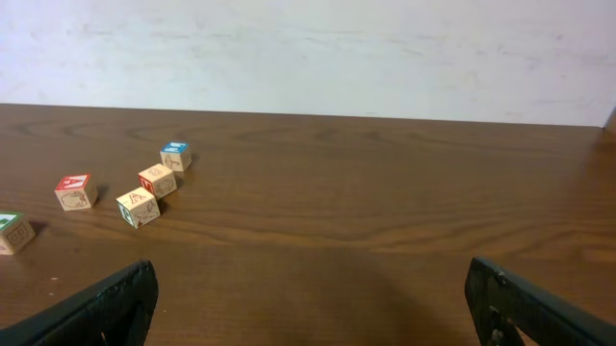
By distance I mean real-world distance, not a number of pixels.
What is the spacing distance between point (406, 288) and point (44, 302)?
0.320 metres

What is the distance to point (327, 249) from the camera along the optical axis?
328mm

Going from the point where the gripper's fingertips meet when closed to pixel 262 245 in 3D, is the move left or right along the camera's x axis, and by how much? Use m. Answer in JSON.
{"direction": "left", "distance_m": 0.045}

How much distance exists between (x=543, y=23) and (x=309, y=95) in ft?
1.312

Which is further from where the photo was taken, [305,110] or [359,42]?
[305,110]

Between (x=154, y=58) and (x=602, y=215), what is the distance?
27.99 inches

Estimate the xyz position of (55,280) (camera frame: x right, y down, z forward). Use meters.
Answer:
(-0.230, 0.100, 0.285)

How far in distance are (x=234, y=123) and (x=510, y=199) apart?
1.479 feet

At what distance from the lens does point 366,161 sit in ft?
1.559

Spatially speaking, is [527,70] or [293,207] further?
[527,70]

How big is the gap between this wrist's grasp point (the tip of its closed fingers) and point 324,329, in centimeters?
18.8

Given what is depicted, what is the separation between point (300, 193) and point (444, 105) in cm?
35.3

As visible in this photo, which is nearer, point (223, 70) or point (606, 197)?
point (606, 197)

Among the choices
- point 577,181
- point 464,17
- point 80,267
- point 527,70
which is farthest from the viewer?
point 527,70

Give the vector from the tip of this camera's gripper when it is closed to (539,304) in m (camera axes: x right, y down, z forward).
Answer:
(0.050, -0.006, -0.028)

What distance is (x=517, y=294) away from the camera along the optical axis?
7.3cm

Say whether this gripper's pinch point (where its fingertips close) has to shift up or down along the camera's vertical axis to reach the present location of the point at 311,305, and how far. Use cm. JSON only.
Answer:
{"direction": "down", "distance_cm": 8.3}

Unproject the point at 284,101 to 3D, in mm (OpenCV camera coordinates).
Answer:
(-39, -132, 585)

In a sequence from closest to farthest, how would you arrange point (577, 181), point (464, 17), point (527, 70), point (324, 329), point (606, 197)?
point (324, 329)
point (606, 197)
point (577, 181)
point (464, 17)
point (527, 70)

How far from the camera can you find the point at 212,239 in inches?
13.12

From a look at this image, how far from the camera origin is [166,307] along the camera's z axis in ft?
0.876

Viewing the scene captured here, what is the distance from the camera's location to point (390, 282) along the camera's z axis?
296 mm

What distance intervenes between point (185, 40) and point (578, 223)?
24.89 inches

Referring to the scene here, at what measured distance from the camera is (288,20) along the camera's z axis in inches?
20.14

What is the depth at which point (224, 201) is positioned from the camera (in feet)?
1.271

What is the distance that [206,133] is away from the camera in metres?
0.536

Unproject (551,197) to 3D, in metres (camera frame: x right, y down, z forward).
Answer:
(0.332, 0.035, 0.416)
